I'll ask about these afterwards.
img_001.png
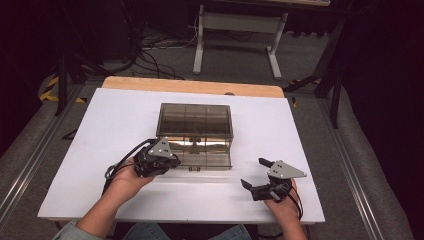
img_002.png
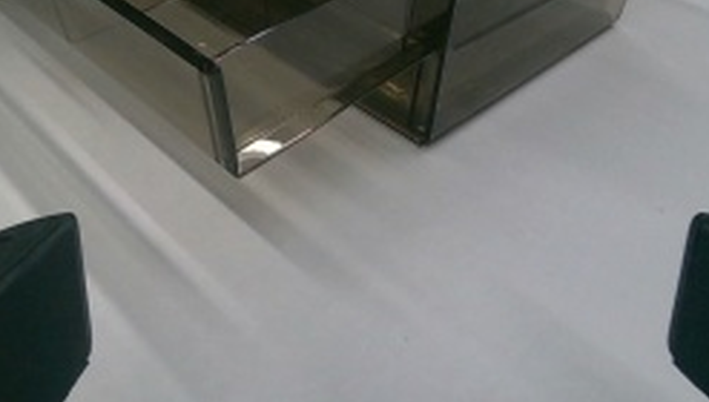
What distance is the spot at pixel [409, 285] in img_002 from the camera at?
16.4 centimeters
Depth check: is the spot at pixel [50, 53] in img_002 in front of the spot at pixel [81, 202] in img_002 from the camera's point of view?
No
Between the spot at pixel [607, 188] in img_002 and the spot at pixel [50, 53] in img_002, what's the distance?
20.4 centimeters
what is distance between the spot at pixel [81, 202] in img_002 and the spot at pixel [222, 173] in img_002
4.1 centimeters
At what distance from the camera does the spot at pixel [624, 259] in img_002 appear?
17.7 centimeters
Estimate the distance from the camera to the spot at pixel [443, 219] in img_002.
18.2 centimeters
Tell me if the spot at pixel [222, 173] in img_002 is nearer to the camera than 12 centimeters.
No
